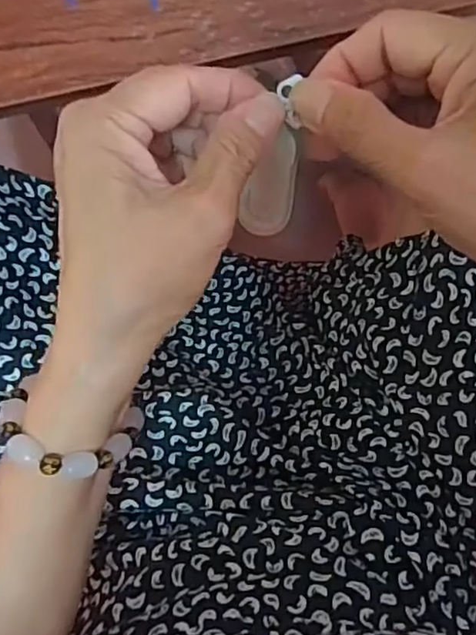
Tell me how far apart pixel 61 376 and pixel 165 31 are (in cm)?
18.0

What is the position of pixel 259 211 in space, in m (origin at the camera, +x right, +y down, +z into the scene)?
(0.035, -0.138, 0.797)

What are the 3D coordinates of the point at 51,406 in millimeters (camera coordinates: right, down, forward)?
(-68, 35, 235)

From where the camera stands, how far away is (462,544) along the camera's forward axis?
0.40 meters

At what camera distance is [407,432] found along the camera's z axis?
1.308 ft

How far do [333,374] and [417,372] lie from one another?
0.232ft

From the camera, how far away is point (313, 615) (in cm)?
31.5

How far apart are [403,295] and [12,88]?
10.49 inches

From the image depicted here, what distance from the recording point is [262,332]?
1.693ft

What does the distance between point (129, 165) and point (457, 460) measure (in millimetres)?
287

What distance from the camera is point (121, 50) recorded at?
0.30m

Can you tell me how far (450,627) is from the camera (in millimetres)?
314

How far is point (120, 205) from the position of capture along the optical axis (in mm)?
216

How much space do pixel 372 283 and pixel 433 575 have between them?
0.678ft

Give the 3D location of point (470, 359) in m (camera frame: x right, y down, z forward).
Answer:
(0.157, 0.029, 0.382)

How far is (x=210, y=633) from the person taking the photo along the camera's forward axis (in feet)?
1.04

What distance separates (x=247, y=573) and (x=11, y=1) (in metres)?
0.33

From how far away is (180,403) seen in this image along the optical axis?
0.44 metres
